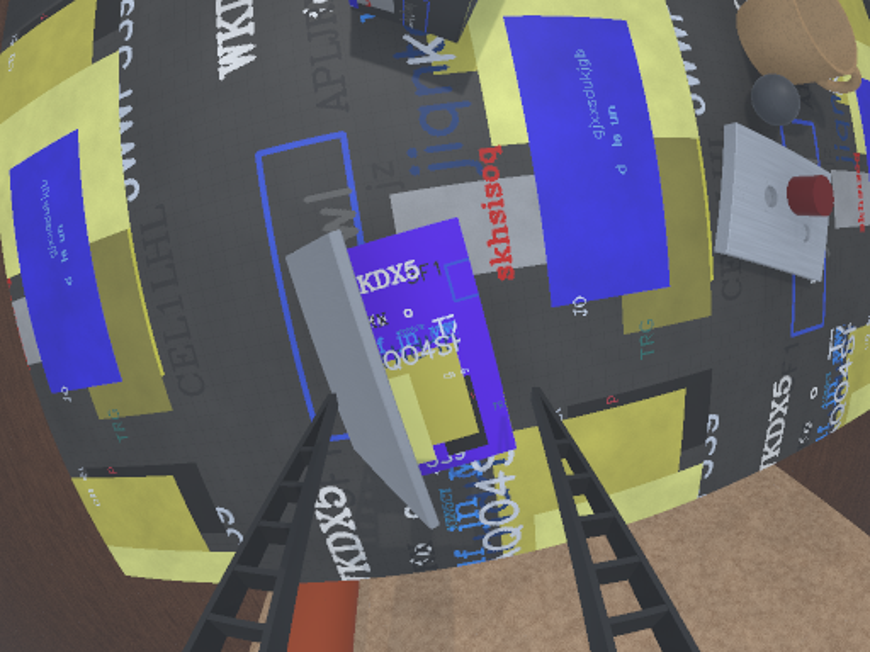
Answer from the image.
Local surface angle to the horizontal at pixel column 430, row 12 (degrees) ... 90
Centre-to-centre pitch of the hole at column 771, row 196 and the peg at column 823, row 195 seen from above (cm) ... 3.6
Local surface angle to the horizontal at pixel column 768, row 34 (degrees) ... 86
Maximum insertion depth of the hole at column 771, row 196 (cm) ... 0.7
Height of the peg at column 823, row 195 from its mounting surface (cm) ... 2.7
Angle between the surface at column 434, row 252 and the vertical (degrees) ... 90
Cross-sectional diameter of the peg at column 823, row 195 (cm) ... 3.1
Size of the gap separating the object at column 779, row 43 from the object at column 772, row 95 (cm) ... 0.8
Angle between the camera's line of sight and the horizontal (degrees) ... 77
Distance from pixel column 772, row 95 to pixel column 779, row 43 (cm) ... 4.4
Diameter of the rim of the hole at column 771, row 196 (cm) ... 1.6
